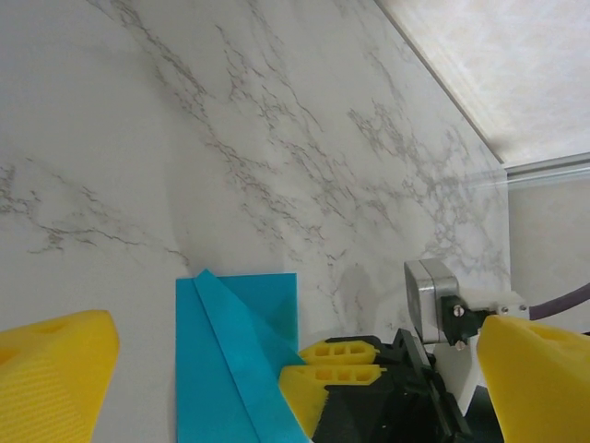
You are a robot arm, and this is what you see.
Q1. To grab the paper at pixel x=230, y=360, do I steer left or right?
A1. left

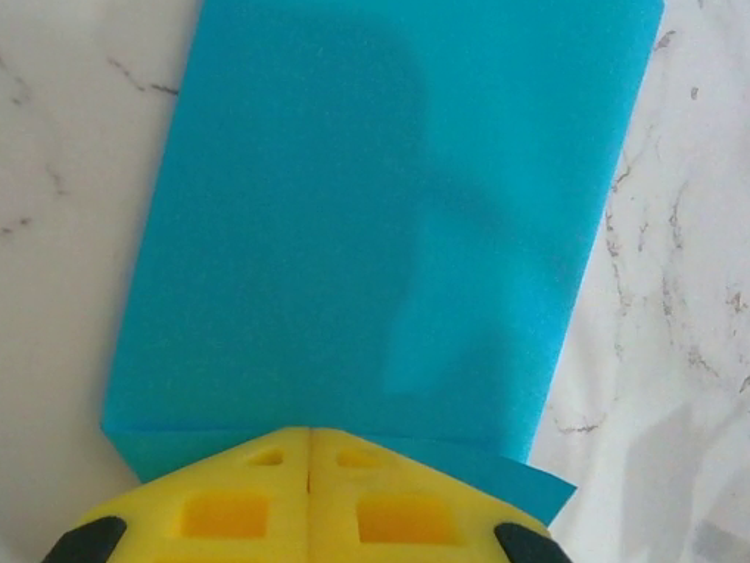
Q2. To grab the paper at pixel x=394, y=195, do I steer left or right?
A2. right

